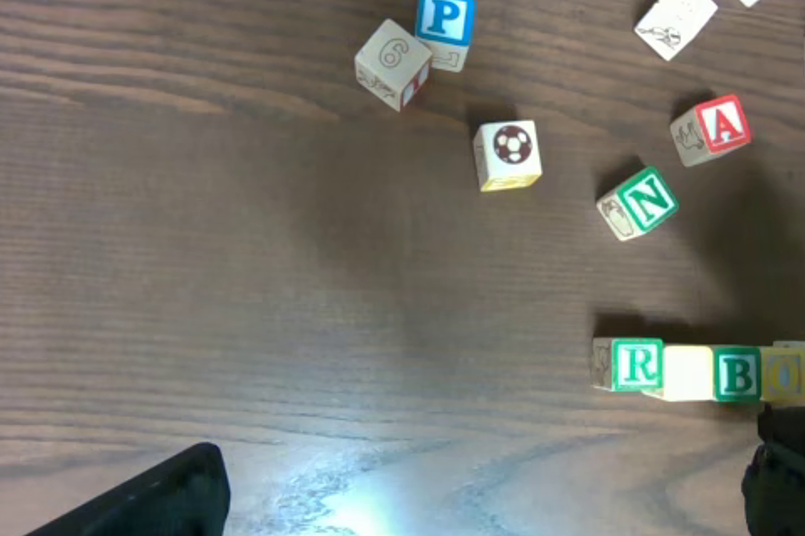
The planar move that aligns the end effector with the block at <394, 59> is 4.6 centimeters left and 5.3 centimeters up.
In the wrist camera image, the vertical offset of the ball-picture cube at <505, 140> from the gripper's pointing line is 1.3 centimeters up.
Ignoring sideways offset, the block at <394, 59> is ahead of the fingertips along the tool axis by 24.0 centimeters.
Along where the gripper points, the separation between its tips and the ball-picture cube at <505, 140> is 22.8 centimeters.
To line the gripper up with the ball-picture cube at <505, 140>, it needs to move 1.3 centimeters right.
